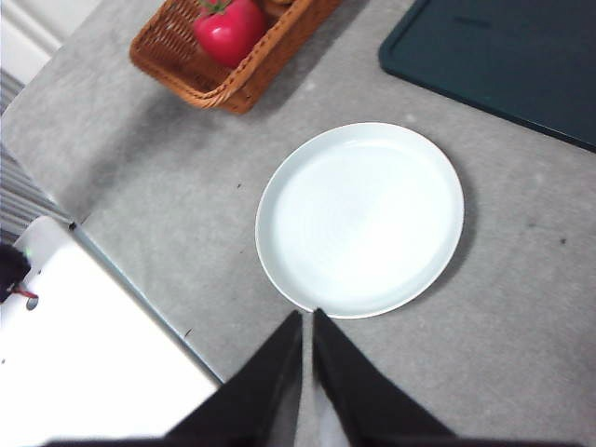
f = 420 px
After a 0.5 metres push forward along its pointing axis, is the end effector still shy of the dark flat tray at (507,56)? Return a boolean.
False
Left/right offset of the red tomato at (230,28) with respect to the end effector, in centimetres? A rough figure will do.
left by 8
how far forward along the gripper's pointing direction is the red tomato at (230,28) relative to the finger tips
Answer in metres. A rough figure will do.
0.40
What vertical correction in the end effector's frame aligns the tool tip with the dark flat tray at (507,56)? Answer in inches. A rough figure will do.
up by 3
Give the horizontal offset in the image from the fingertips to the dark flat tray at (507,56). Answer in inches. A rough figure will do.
right by 7
